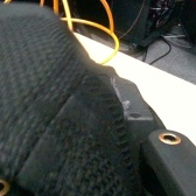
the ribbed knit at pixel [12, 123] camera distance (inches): 2
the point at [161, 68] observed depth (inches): 70
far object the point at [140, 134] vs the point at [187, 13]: point at [187, 13]
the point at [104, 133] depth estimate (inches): 3
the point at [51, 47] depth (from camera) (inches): 3
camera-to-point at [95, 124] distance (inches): 3
